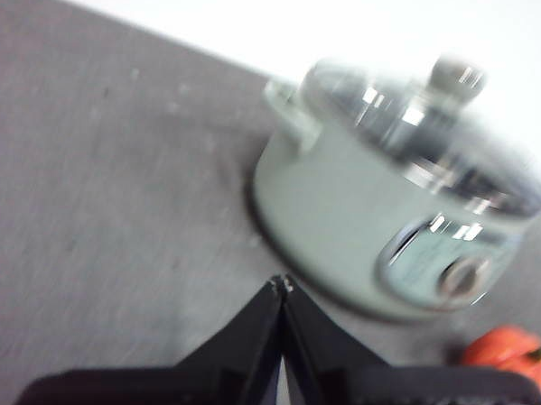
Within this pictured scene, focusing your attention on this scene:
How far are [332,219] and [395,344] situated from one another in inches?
4.83

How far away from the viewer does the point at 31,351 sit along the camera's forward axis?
0.230 m

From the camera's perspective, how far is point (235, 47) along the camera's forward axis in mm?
778

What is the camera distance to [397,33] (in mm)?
814

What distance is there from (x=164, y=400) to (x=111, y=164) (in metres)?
0.367

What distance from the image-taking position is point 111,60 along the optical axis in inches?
22.36

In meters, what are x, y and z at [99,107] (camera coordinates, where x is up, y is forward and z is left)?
(0.105, 0.461, 0.188)

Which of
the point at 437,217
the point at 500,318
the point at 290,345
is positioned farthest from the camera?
the point at 500,318

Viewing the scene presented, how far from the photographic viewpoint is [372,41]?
818 mm

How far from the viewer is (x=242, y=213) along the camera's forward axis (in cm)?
41.1

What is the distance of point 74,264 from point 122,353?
0.075 metres

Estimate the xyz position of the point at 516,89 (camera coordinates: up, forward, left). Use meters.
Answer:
(0.261, 0.939, -0.567)

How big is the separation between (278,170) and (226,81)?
0.369 metres

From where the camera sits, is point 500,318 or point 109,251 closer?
point 109,251

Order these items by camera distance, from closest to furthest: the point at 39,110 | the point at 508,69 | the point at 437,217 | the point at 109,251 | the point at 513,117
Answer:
the point at 437,217
the point at 109,251
the point at 39,110
the point at 508,69
the point at 513,117

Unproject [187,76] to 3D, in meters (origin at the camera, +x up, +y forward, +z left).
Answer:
(0.194, 0.635, 0.127)

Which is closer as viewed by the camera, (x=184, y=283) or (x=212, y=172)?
(x=184, y=283)

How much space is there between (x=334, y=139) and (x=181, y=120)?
265 millimetres

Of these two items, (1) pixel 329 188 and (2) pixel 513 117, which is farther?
(2) pixel 513 117

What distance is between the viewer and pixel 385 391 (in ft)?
0.173

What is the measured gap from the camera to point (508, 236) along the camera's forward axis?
0.300 metres

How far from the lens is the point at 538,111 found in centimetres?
98.8

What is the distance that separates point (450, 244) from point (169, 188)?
0.825ft
